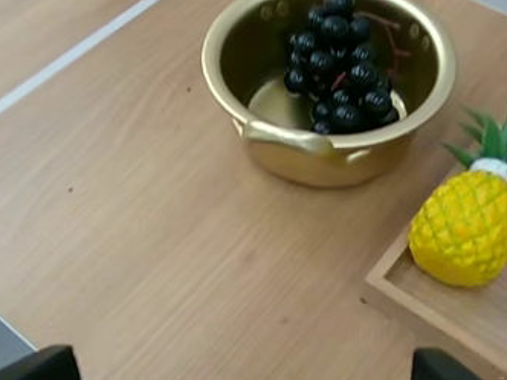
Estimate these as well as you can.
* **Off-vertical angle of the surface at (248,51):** 9°
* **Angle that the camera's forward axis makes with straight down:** 37°
